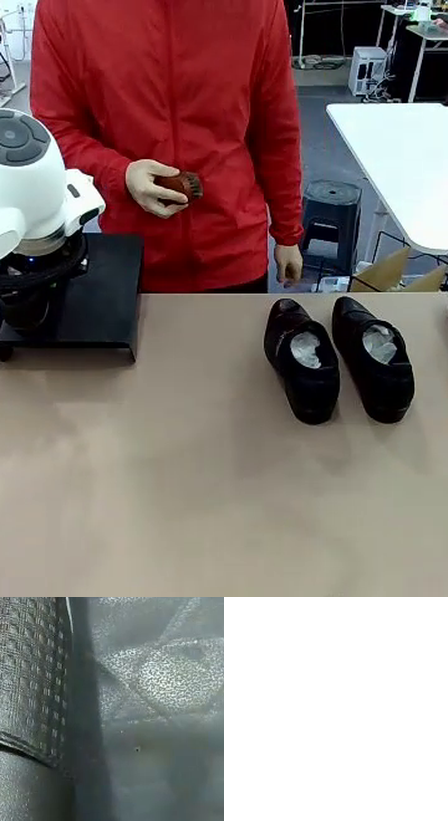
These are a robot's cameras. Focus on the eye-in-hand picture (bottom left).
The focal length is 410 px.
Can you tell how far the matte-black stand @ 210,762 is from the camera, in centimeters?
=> Roughly 19 centimeters.
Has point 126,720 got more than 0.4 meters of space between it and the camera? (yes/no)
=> No
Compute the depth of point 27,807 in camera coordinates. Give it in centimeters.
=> Close to 10 centimeters.
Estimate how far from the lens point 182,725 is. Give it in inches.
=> Depth: 8 inches.
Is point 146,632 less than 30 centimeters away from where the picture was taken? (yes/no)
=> Yes
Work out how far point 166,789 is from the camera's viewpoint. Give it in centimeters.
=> Its depth is about 19 centimeters.
